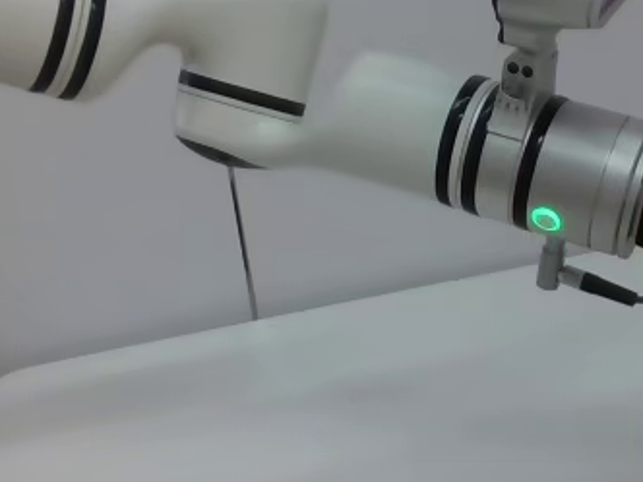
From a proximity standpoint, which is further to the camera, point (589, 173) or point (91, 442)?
point (91, 442)

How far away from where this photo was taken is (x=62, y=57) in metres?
0.481

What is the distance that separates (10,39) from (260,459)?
1.013 ft

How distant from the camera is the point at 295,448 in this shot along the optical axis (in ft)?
2.283

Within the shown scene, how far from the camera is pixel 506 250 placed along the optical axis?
3.110 feet

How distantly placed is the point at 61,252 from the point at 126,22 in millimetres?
416

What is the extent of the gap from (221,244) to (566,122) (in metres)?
0.470

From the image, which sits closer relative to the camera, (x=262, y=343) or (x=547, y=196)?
(x=547, y=196)

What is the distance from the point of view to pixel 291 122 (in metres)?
0.512

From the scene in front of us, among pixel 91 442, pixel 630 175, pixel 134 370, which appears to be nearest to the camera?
pixel 630 175

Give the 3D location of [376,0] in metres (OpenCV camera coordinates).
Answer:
(0.041, -0.177, 0.868)

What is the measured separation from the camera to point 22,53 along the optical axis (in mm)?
477

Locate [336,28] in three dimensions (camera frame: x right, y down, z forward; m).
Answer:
(0.011, -0.157, 0.867)

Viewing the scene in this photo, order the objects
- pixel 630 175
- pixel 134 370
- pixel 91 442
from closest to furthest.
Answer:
pixel 630 175 → pixel 91 442 → pixel 134 370

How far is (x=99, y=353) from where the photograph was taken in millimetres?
905

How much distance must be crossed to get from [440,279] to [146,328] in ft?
0.766

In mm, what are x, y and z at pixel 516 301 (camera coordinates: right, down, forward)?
(147, 46, 877)

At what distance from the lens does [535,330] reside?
0.817 meters

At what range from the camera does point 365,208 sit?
914mm

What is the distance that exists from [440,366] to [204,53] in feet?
1.125

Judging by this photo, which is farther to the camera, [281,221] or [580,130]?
[281,221]

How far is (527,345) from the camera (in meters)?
0.792

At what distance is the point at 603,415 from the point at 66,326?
1.366 ft
